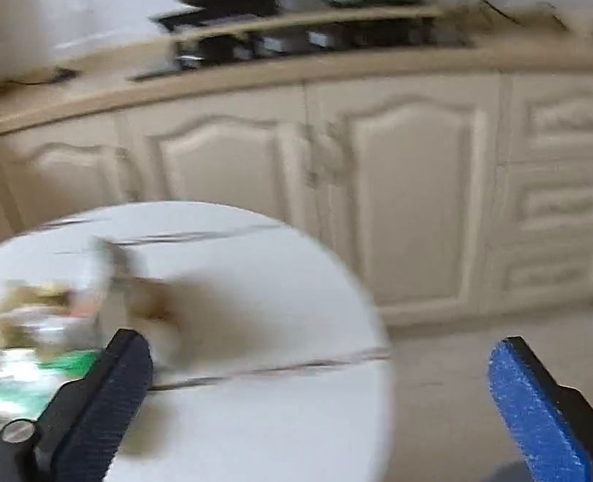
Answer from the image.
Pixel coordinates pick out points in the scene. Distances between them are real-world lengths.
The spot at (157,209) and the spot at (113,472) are 360 mm apart.
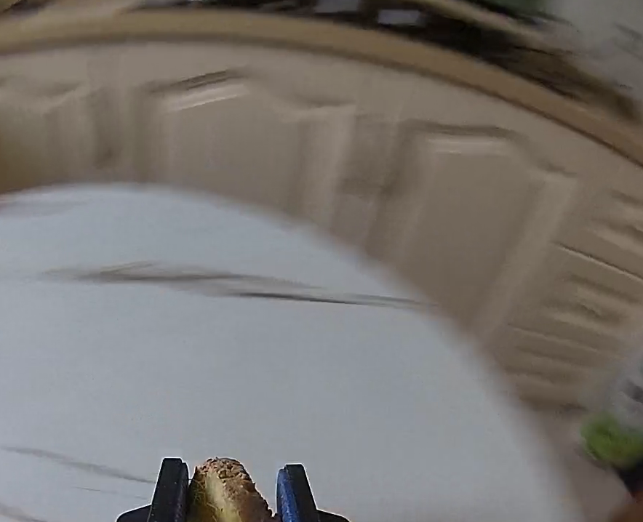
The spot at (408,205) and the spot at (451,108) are 186 mm apart.
